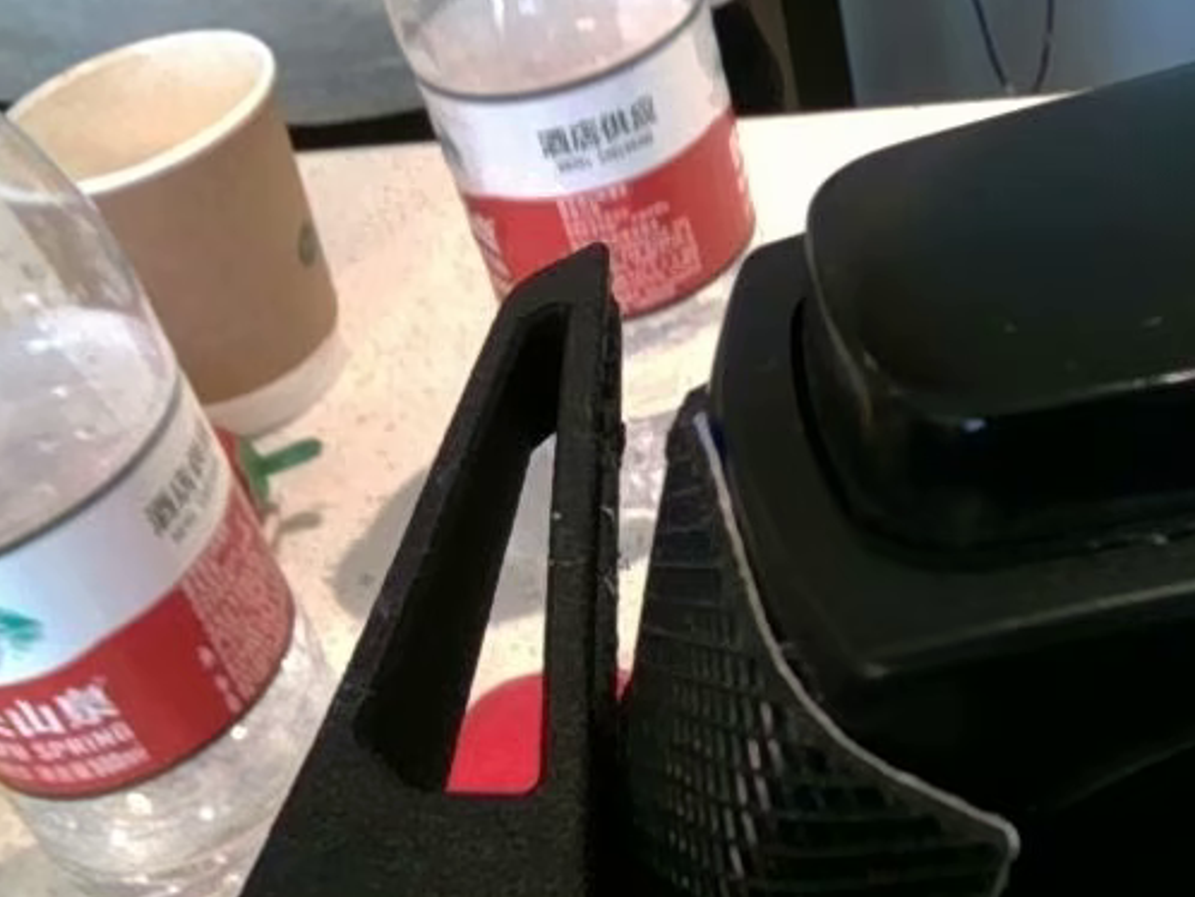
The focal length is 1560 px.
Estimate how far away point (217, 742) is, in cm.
27.3
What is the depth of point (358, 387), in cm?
44.9
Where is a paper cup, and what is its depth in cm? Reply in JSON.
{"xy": [159, 130], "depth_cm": 42.6}
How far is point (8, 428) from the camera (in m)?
0.232
